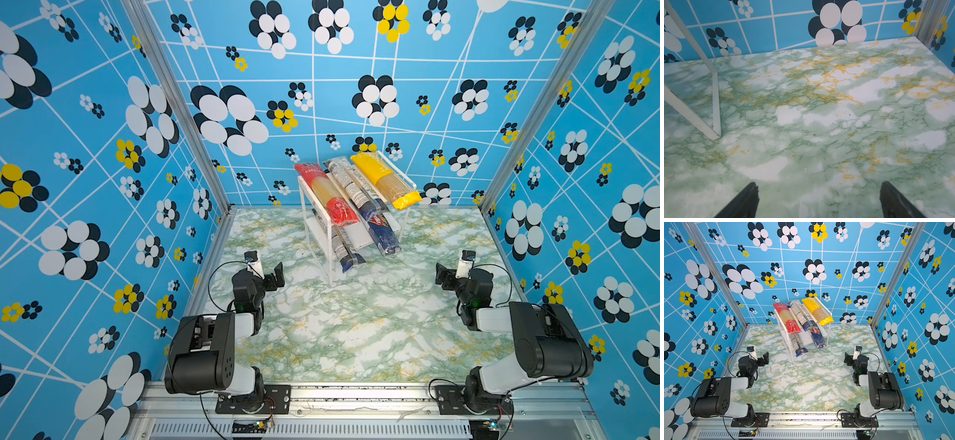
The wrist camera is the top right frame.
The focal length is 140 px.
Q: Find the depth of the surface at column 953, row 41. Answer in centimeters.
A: 30.0 cm
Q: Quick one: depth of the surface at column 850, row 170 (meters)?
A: 0.169 m
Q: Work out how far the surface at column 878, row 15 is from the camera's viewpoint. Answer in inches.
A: 14.2 in
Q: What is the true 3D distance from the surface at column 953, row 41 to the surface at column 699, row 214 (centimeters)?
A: 53.2 cm
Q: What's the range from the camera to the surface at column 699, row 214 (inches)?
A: 6.6 in
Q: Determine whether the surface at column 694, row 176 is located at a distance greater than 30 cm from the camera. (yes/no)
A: No
